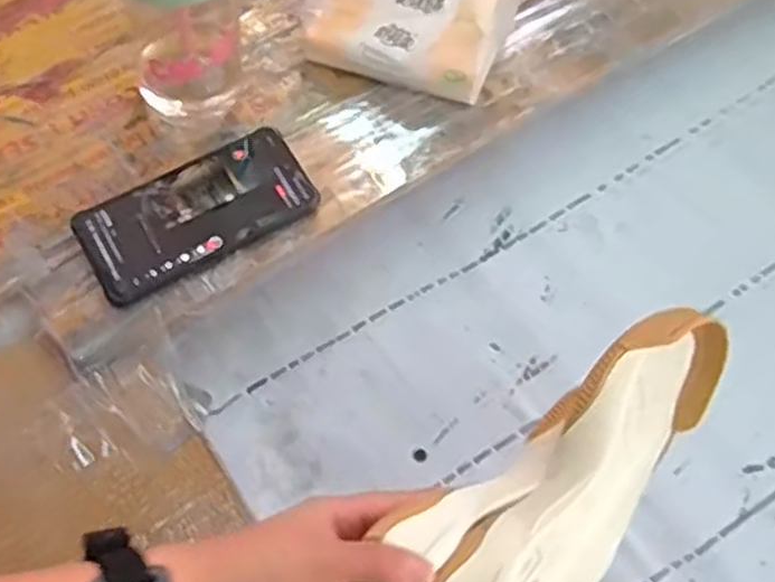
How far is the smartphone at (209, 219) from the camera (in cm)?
59.8
